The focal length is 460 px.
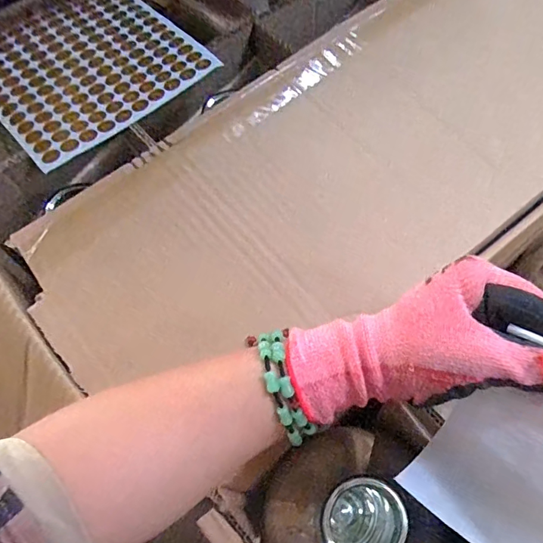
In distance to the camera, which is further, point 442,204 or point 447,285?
point 442,204

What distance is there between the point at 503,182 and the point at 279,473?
0.275 m

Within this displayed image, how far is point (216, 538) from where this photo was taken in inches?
9.73

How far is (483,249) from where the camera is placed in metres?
0.324

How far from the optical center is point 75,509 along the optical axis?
0.208 m

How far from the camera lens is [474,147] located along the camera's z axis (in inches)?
14.12

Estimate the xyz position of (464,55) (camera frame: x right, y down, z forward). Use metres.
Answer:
(0.161, -0.174, 0.394)

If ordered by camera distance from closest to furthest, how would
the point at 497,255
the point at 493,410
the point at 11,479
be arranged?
1. the point at 11,479
2. the point at 493,410
3. the point at 497,255

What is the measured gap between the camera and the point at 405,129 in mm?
370

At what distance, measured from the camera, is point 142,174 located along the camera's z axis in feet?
1.208

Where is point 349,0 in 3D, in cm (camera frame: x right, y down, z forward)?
(8.1, -26.0, 49.1)

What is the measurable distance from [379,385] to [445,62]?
29.6 cm

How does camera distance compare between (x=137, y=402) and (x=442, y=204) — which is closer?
(x=137, y=402)

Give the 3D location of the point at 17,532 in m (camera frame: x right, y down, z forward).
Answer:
(-0.109, 0.114, 0.200)

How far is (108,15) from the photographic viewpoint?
1.551ft

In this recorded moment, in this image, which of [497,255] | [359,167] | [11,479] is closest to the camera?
[11,479]

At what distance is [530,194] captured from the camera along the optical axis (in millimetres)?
331

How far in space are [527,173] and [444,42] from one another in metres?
0.138

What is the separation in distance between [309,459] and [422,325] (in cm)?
16.8

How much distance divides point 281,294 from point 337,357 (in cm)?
9.3

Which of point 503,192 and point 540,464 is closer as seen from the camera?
point 540,464

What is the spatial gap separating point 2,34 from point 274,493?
0.443 metres

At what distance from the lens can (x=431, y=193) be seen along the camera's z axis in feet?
1.126
